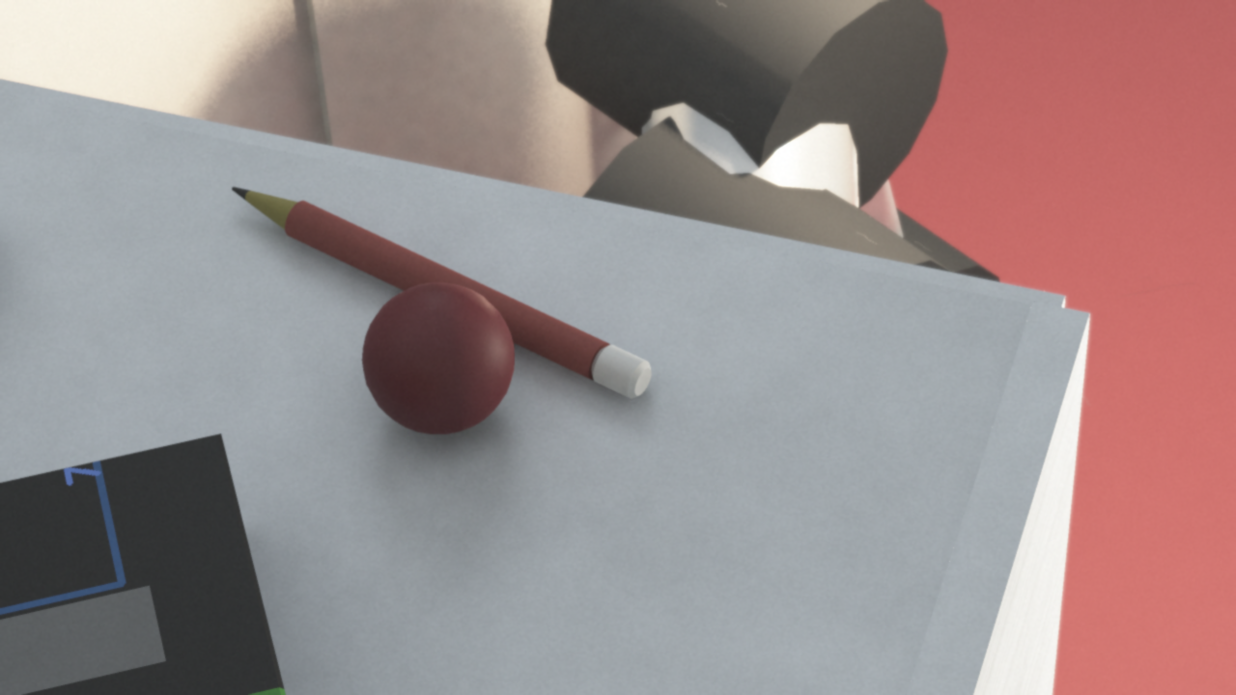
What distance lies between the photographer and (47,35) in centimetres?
109.1

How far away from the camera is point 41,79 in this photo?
109.7 centimetres

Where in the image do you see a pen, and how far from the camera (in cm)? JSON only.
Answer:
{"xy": [425, 270], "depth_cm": 63.5}

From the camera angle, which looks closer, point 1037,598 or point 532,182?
point 1037,598

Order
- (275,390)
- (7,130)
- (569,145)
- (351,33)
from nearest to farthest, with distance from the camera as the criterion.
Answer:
(275,390), (7,130), (351,33), (569,145)

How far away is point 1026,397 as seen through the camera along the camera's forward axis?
0.618 metres

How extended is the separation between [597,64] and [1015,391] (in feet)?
1.598

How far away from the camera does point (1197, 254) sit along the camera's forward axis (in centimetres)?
144.9

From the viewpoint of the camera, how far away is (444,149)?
51.03 inches

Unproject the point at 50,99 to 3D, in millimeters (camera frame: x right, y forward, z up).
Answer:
(-114, 681, 50)

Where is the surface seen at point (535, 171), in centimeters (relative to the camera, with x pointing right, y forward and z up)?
(-3.2, 132.2, 6.9)

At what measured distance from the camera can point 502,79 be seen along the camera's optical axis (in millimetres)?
1281

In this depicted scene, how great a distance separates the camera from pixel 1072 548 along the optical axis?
52.95 inches

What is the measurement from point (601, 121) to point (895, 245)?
298 mm

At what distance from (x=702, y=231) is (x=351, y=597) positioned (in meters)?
0.107

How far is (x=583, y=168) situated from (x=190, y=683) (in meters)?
0.794

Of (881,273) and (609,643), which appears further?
(881,273)

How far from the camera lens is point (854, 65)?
3.474 ft
